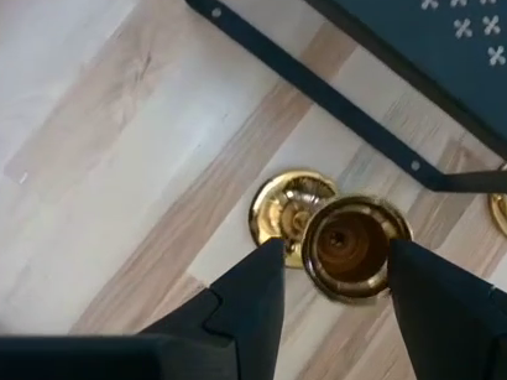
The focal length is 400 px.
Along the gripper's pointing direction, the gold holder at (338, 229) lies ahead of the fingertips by 13 millimetres.
